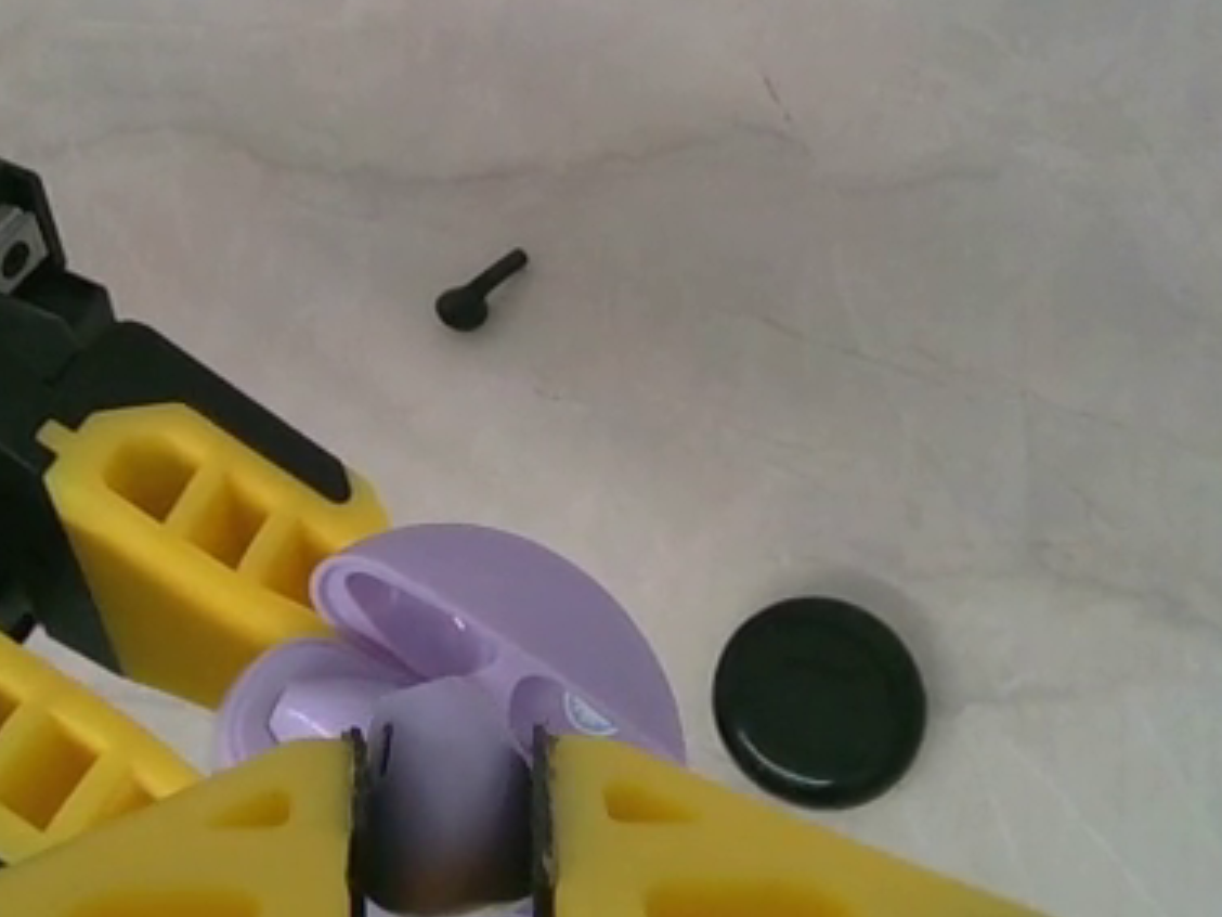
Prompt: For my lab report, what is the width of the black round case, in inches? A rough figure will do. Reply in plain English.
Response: Around 2 inches across.

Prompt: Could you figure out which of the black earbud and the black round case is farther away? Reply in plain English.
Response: Looks like the black earbud.

